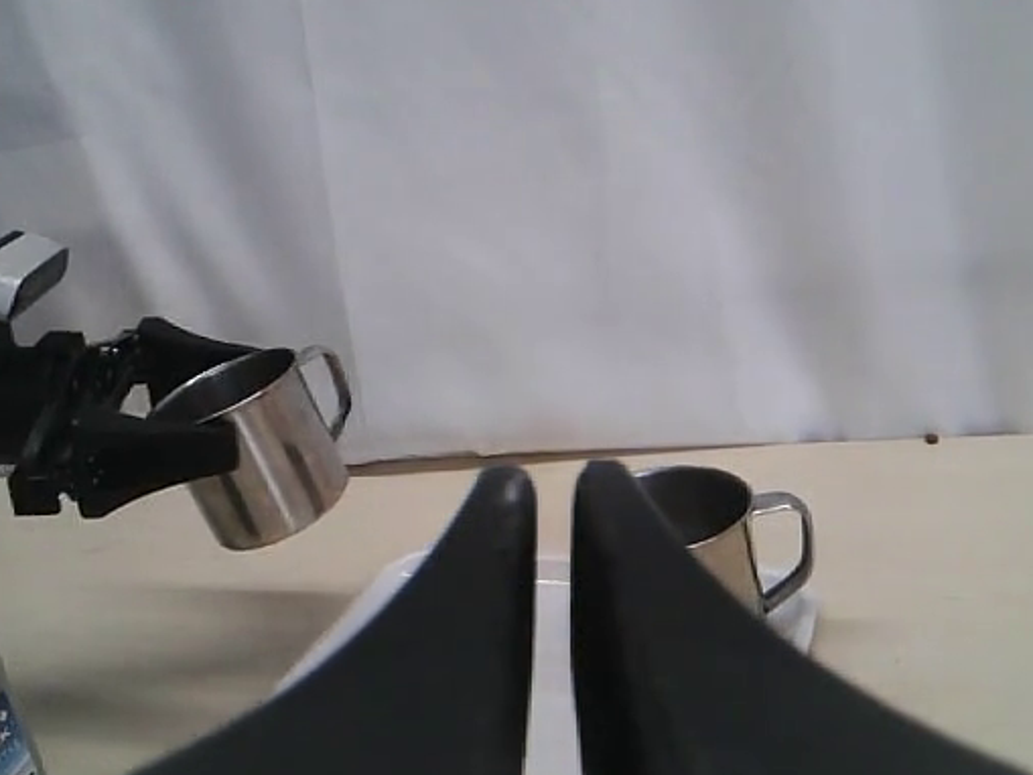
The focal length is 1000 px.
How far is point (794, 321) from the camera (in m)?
0.660
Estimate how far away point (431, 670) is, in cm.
7.1
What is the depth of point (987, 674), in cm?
44.5
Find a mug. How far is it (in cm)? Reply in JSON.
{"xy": [709, 504], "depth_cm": 50.1}
